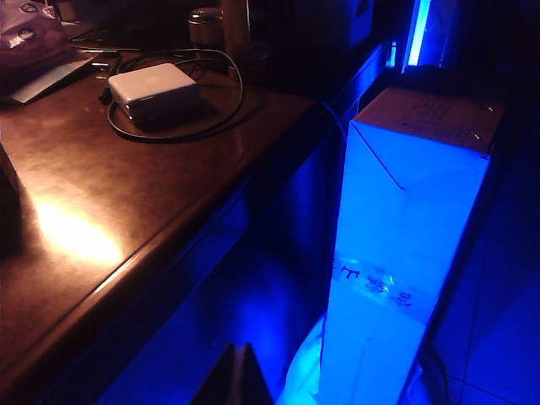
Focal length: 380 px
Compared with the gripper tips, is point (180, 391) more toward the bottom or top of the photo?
bottom
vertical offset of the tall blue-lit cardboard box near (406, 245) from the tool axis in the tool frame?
down: 15.1 cm
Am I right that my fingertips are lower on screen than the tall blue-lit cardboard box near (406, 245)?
yes
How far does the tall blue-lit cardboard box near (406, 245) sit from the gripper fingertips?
around 31.1 cm
